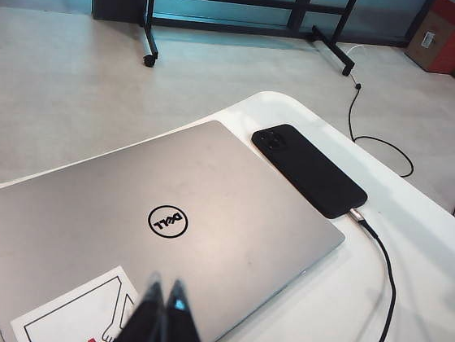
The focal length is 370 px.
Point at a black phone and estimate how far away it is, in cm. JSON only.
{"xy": [333, 193], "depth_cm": 47.0}
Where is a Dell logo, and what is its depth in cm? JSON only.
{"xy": [166, 219], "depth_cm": 37.2}
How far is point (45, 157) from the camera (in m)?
1.329
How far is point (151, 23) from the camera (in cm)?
208.4
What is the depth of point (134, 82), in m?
1.805
